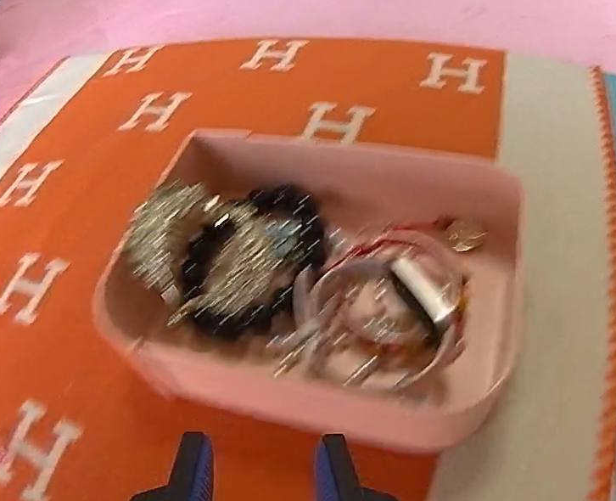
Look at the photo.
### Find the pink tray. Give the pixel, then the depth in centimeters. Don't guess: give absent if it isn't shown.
494,217, 25 cm

